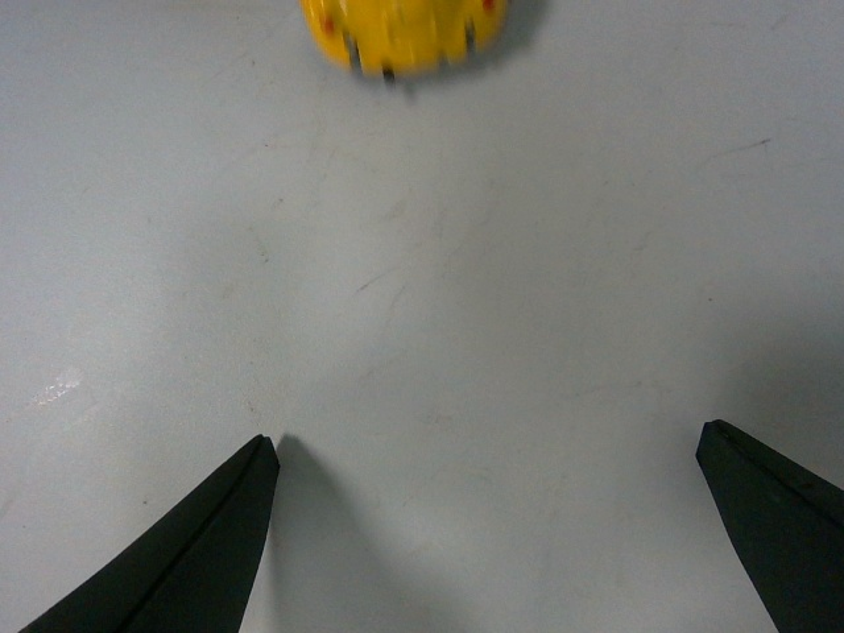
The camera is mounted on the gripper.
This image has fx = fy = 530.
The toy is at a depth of 10.7 cm.
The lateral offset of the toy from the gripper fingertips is 1.2 cm to the left.
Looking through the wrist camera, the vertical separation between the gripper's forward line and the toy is 6.8 cm up.
